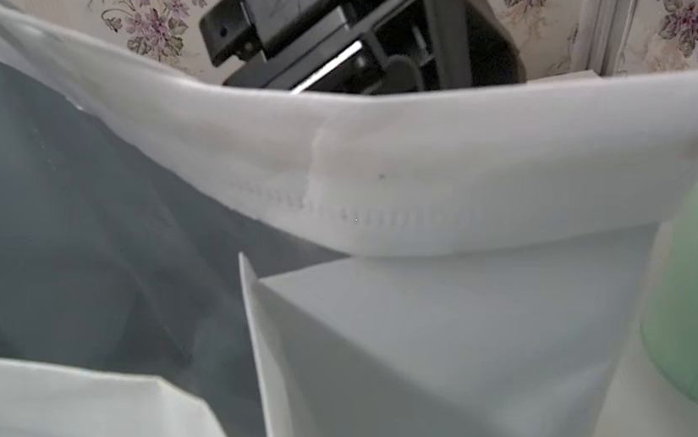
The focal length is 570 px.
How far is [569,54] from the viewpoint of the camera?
0.747 m

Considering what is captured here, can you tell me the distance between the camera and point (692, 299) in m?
0.365

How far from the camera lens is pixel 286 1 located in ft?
0.472

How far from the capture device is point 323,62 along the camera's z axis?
0.463 ft

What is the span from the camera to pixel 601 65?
2.425ft

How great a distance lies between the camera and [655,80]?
9.5 centimetres

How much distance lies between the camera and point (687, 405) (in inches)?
15.28

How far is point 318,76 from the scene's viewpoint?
14.1 centimetres

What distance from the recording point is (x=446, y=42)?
0.432 feet
